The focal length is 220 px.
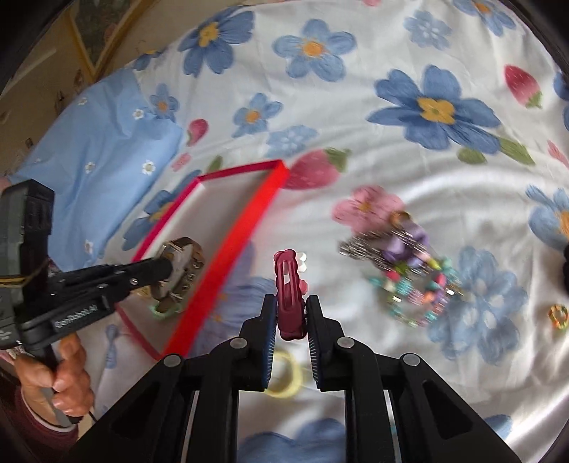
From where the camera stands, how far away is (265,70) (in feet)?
1.338

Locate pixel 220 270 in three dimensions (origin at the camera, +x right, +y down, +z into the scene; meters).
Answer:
(-0.070, 0.027, 0.215)

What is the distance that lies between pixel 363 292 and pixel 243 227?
14.3 centimetres

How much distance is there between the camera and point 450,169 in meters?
0.220

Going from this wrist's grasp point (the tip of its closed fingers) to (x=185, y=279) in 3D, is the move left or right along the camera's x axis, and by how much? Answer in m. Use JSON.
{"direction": "left", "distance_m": 0.096}

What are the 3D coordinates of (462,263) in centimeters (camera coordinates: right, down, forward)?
(16.2, 1.8, 15.6)

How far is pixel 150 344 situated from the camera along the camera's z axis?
20.4 cm

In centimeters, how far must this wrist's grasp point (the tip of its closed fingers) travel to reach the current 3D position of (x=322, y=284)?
7.4

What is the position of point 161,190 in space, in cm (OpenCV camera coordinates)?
(-35.7, -15.1, 52.6)

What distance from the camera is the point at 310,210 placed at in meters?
0.269

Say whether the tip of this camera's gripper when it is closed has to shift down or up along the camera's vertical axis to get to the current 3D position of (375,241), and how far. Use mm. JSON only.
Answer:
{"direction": "up", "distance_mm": 39}

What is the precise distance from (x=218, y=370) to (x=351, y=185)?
0.267 metres

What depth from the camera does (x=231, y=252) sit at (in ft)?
0.747

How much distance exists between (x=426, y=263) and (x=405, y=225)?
1.88 inches

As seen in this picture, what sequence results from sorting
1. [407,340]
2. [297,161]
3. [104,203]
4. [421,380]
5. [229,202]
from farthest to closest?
1. [104,203]
2. [297,161]
3. [229,202]
4. [407,340]
5. [421,380]

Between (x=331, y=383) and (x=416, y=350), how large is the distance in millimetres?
112

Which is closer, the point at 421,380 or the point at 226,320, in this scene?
the point at 421,380

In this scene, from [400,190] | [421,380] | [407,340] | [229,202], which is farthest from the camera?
[229,202]

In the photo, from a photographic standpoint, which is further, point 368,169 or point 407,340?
point 368,169

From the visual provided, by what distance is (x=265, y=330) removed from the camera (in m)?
0.084

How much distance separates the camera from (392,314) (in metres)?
0.159

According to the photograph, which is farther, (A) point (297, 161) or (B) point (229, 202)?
(A) point (297, 161)

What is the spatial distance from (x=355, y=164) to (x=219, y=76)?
47.2cm

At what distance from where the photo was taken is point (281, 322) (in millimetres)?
108

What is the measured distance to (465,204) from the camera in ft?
0.609

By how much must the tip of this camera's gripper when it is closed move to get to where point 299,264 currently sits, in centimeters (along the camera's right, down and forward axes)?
(0.6, -2.2, 1.9)

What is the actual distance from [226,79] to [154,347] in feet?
2.025
